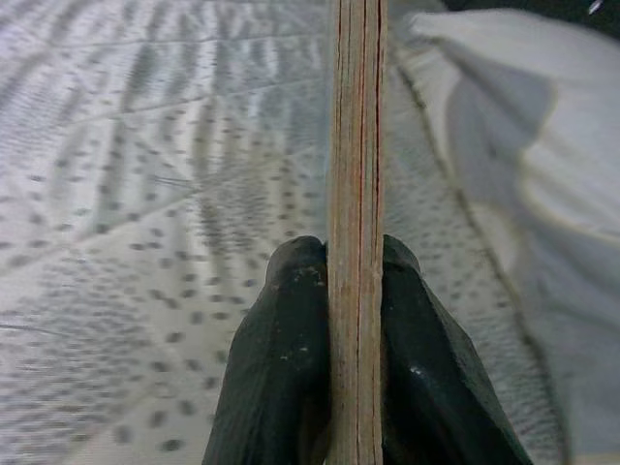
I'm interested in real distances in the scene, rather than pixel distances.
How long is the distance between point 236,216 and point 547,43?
387 mm

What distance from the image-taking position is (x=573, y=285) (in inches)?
11.36

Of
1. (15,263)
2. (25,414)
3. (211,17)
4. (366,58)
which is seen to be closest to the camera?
(366,58)

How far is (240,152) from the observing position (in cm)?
34.5

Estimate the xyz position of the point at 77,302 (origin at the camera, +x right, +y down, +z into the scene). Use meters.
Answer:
(-0.128, 0.038, 0.213)

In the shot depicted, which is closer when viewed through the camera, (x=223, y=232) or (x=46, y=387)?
(x=46, y=387)

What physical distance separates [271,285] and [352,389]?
2.2 centimetres

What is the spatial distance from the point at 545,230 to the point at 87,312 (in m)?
0.328

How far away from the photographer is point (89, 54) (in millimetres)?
360

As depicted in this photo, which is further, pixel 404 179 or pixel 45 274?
pixel 404 179

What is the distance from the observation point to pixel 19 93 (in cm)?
29.8

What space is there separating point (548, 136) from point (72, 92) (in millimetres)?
402

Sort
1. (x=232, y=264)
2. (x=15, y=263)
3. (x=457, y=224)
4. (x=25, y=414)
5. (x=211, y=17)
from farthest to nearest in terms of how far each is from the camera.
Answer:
(x=211, y=17)
(x=457, y=224)
(x=232, y=264)
(x=15, y=263)
(x=25, y=414)

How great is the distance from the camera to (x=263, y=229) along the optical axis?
0.970 feet

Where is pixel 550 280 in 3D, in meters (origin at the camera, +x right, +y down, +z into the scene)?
(0.185, 0.037, 0.306)

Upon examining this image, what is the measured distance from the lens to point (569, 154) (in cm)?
32.3

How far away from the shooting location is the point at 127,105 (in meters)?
0.333

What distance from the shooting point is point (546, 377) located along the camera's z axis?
0.944 feet

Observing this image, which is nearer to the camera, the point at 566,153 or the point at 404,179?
the point at 566,153

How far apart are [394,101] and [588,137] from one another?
0.894 feet

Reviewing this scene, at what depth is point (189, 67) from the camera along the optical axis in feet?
1.333

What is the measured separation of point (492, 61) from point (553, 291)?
0.260m

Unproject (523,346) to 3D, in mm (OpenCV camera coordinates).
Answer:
(170, 92, 317)
